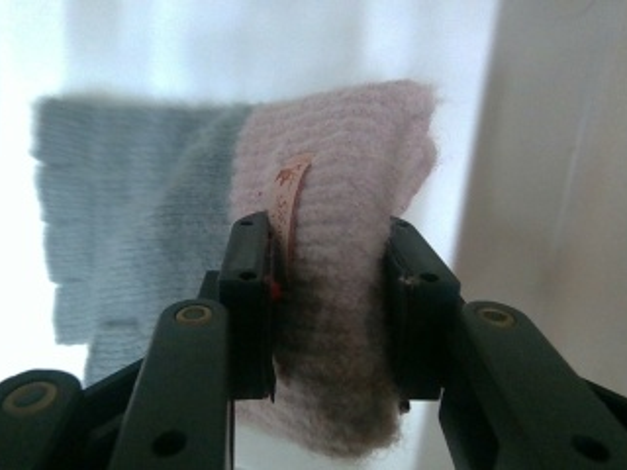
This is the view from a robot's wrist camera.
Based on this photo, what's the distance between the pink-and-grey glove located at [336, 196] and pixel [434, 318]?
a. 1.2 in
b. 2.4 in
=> a
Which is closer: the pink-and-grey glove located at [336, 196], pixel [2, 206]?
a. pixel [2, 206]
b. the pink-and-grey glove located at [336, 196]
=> b
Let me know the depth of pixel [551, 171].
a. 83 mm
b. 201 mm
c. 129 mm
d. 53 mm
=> c
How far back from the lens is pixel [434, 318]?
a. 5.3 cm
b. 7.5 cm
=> b
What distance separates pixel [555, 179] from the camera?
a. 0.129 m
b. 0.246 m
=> a
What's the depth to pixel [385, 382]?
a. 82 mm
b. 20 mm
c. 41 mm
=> a
